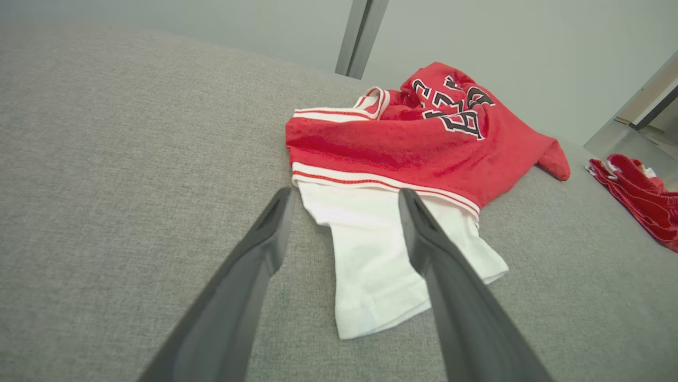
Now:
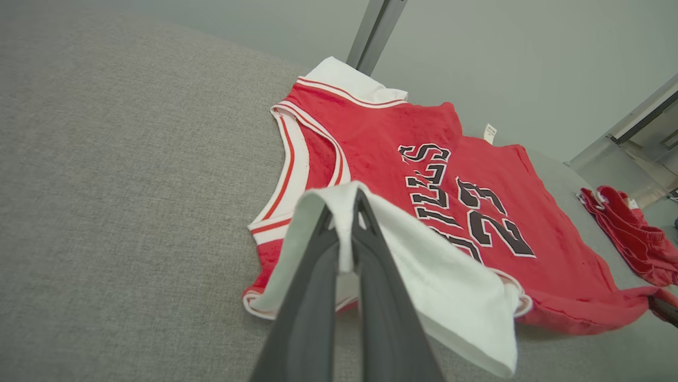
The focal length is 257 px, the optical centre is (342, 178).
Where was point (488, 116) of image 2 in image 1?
hidden
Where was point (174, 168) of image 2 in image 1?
[140, 145]
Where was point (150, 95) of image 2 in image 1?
[126, 87]
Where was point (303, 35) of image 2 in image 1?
[292, 42]
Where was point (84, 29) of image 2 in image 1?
[72, 40]
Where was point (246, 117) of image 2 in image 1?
[219, 102]
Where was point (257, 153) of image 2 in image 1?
[226, 131]
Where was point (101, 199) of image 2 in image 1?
[65, 173]
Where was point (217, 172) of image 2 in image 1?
[183, 148]
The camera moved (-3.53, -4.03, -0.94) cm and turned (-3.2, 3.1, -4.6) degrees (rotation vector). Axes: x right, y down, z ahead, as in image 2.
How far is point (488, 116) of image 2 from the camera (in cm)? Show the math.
Match in image 1: hidden, so can't triangulate
Estimated depth ≈ 85.8 cm
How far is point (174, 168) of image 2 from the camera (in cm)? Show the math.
Match in image 1: (140, 145)
Lens distortion: too large to triangulate
Estimated depth ≈ 18.7 cm
